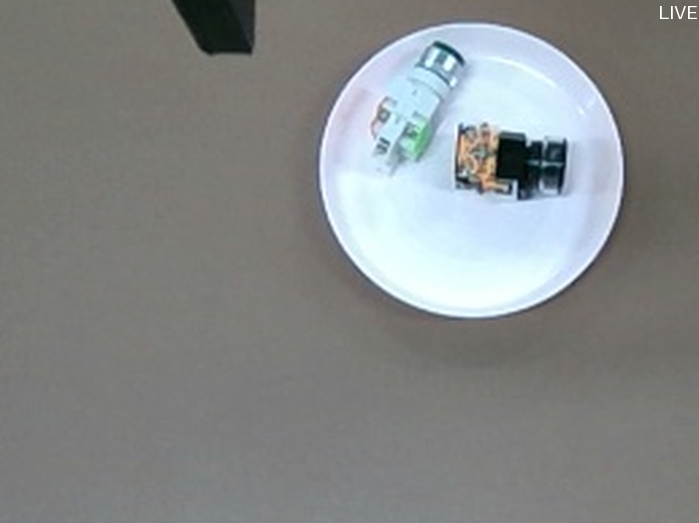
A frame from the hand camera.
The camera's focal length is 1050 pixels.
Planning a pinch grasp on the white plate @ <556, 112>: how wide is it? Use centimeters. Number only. 18.4
